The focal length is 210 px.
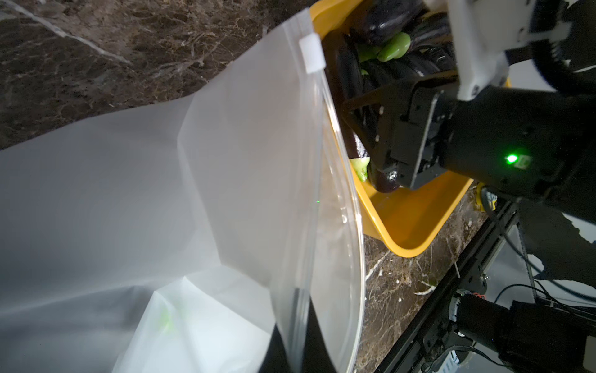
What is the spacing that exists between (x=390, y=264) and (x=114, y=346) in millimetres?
319

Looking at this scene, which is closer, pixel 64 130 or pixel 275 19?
pixel 64 130

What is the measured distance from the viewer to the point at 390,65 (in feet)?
0.849

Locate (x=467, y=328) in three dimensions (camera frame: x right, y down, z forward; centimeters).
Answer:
(27.3, 21.6, 32.5)

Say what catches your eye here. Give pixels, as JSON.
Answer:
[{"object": "white slider", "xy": [311, 53]}]

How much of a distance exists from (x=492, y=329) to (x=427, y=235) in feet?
0.665

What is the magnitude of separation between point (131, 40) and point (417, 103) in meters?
0.227

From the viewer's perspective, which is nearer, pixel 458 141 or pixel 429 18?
pixel 458 141

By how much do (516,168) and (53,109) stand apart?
0.297m

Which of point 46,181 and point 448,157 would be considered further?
point 46,181

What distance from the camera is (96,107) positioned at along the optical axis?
16.5cm

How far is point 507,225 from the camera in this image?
1.522ft

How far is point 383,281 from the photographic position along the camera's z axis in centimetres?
30.0

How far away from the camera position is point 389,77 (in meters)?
0.255

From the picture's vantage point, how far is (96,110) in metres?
0.165

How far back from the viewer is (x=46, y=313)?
14.5 cm

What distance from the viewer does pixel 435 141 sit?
0.124m

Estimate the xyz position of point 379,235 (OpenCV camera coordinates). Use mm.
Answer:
(84, 49, 201)
